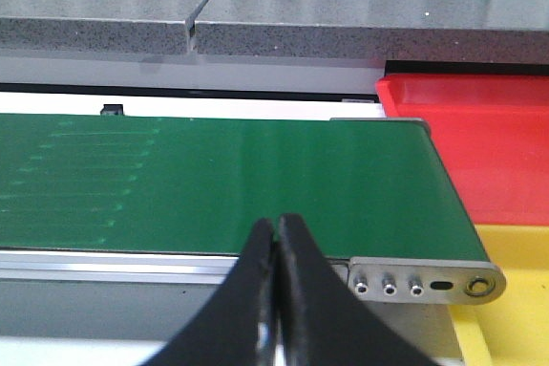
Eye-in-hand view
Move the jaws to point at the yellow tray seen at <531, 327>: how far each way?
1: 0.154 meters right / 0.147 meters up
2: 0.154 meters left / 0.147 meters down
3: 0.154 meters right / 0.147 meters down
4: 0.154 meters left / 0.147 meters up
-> 3
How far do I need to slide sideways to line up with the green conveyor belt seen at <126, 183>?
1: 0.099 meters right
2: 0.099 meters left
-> 2
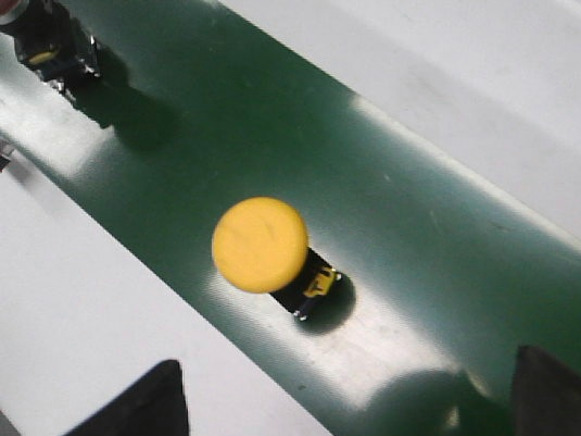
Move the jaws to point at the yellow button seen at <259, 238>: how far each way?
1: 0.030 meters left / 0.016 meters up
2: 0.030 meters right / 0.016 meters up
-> 1
